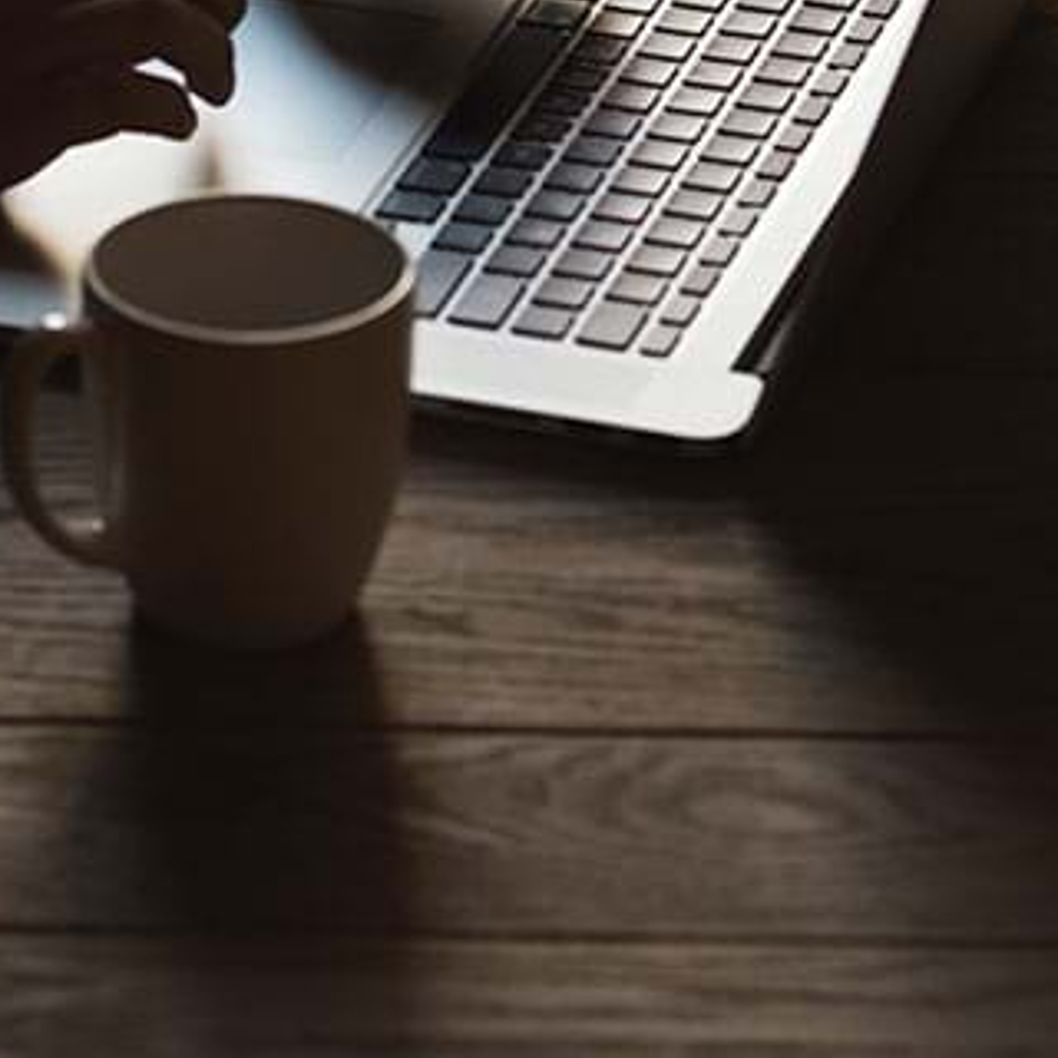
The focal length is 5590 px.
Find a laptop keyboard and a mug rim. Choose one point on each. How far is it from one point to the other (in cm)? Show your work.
Laptop keyboard: at (633, 133), depth ≈ 163.8 cm
Mug rim: at (252, 332), depth ≈ 142.0 cm
Offset across the image ≈ 12.7 cm
Depth offset = 163.8 - 142.0 = 21.8 cm
Straight-line distance = √(offset across the image² + depth offset²) = √(12.7² + 21.8²) = 25.2 cm
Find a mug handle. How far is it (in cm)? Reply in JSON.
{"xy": [21, 438], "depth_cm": 140.8}
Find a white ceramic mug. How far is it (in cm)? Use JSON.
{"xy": [233, 411], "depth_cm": 136.8}
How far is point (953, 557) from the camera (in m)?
1.455
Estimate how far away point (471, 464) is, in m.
1.487
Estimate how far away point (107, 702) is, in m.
1.397
